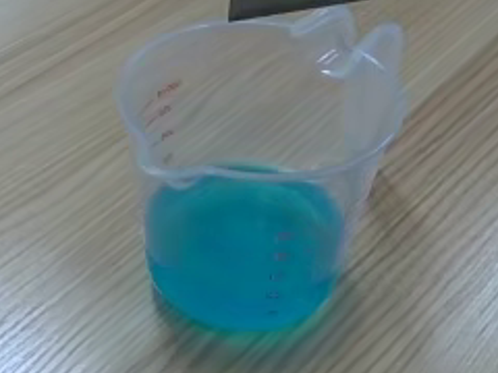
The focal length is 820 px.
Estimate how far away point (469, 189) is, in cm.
37.0
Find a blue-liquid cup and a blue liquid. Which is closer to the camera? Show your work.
Blue-liquid cup: pixel (264, 121), depth ≈ 32.6 cm
Blue liquid: pixel (241, 249), depth ≈ 28.1 cm
Comparison: 28.1 < 32.6
Closer to the camera: blue liquid
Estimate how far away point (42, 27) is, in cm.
46.7
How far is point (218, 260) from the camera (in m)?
0.29
